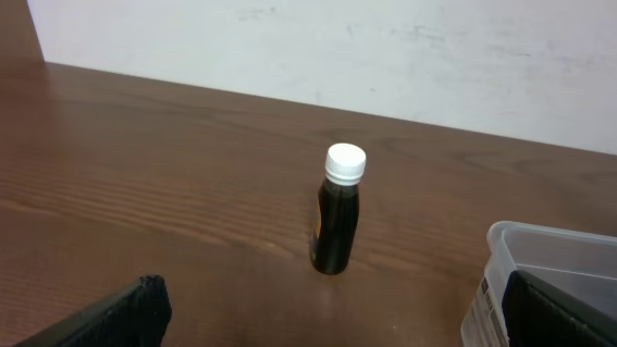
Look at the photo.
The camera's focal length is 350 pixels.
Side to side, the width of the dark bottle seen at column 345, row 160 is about 0.033 metres.
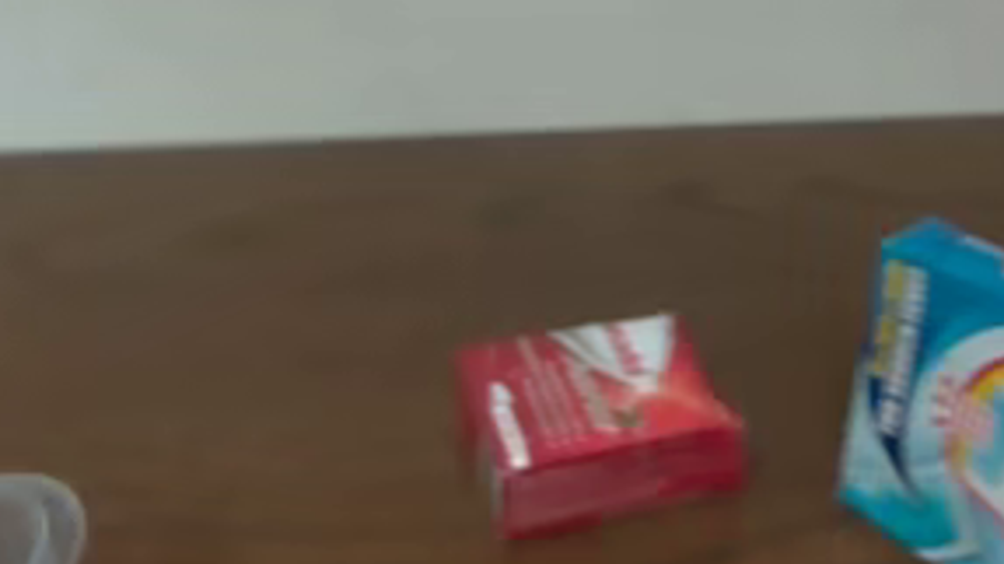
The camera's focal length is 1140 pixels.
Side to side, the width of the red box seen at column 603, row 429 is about 0.081 metres.
